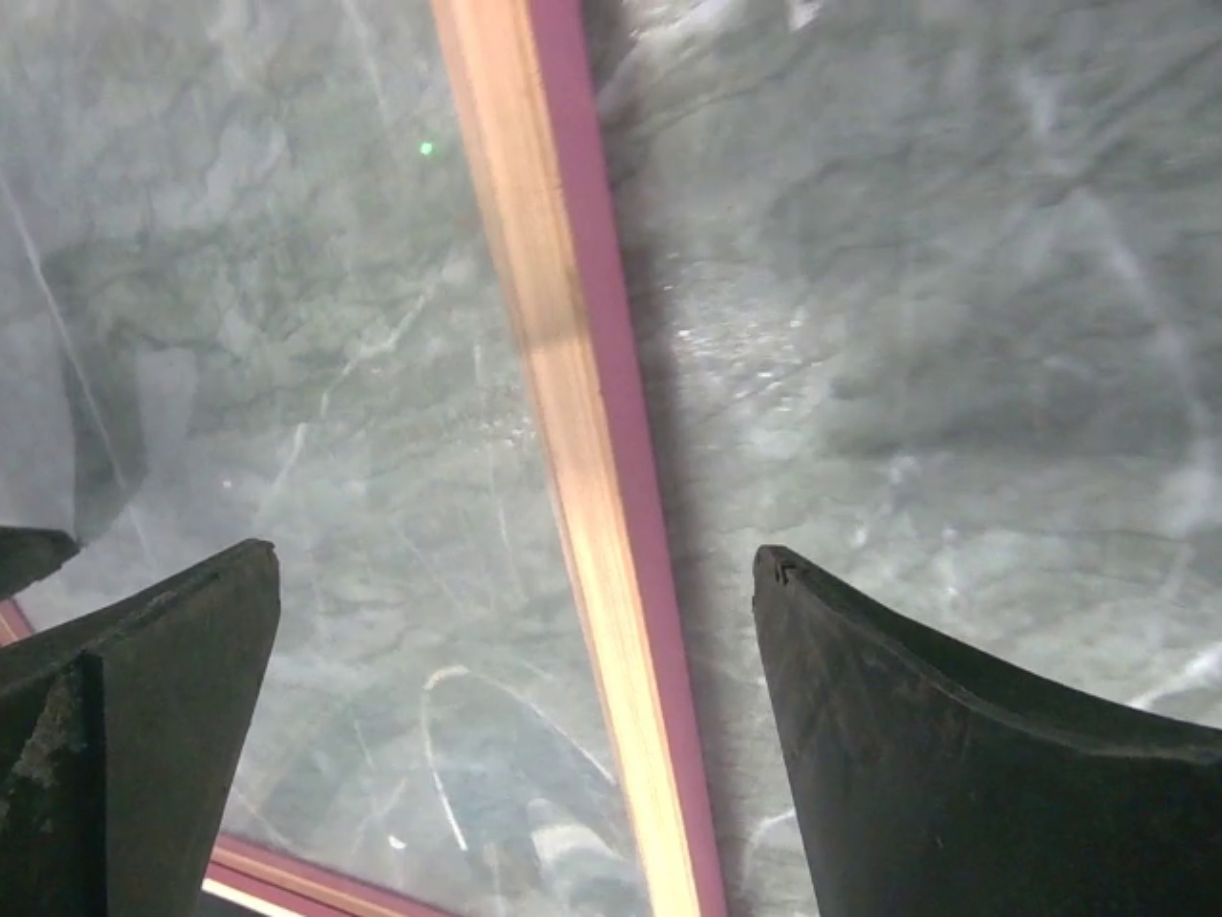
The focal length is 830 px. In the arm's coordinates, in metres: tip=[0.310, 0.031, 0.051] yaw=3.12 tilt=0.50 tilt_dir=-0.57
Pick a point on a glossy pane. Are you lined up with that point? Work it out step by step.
Glossy pane: pixel (109, 209)
Going straight down, the gripper lands at: (580, 465)
Offset right in the image ≈ -0.132 m
Offset up in the image ≈ 0.032 m
Image right, in the arm's axes = (cos(yaw), sin(yaw)) = (cos(3.12), sin(3.12)) = (-1.000, 0.022)
Image up, in the arm's axes = (-sin(yaw), cos(yaw)) = (-0.022, -1.000)
Move = offset right × image right + offset up × image up = -0.132 × (-1.000, 0.022) + 0.032 × (-0.022, -1.000) = (0.131, -0.035) m
Target = tip + move = (0.310, 0.031) + (0.131, -0.035) = (0.441, -0.004) m
Distance to move = √(0.131² + (-0.035)²) = 0.136 m
Lined up (within 0.02 m)? 0.136 ≥ 0.02, so no
